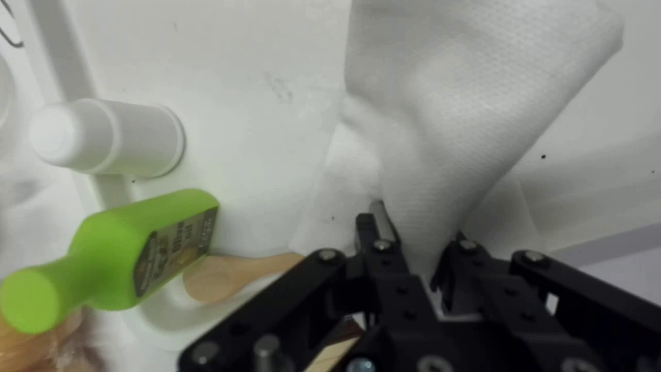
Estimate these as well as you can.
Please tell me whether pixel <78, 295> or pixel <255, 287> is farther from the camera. Pixel <255, 287>.
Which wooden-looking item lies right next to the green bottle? A wooden spoon
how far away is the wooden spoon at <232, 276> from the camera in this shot 23.6 centimetres.
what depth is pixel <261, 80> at 22.4 centimetres.
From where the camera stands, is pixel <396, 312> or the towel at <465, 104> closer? Pixel <396, 312>.
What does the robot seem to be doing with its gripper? It seems to be picking up or moving a white cloth or paper towel.
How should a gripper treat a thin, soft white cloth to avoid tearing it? Pinch it gently and lift slowly
